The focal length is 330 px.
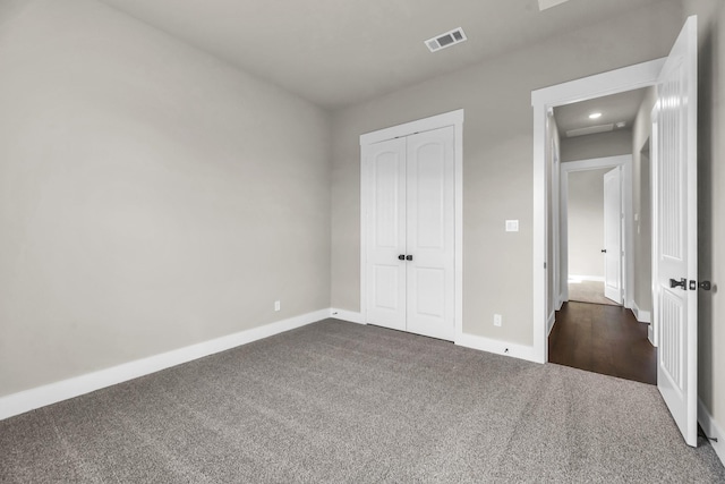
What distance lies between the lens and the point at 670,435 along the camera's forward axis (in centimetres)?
188

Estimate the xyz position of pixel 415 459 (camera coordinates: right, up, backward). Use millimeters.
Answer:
(269, -1111, -1688)

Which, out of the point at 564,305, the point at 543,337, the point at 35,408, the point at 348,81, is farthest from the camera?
the point at 564,305

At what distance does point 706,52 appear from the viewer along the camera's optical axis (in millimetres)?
1934

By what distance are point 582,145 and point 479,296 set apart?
4.08 m

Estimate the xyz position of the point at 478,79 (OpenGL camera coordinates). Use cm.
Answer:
(119, 165, -337)

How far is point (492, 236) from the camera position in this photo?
328 centimetres

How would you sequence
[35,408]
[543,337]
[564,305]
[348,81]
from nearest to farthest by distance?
[35,408] → [543,337] → [348,81] → [564,305]

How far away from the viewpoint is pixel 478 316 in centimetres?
337

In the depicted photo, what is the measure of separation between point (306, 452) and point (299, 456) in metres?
0.04

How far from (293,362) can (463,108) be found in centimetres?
305

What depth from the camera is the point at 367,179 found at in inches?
169

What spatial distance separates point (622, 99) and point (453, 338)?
361 cm

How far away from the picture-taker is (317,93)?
411 cm

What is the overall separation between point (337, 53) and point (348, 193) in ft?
5.68

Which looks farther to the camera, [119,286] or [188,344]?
[188,344]

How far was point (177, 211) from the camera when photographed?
9.77 ft

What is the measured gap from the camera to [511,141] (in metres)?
3.17

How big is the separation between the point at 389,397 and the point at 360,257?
2.22m

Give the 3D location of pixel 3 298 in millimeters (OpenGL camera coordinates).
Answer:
(-2284, -361, -2104)

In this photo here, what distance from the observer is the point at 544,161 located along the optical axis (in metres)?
3.00

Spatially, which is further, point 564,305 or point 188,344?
point 564,305

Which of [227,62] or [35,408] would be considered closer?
[35,408]
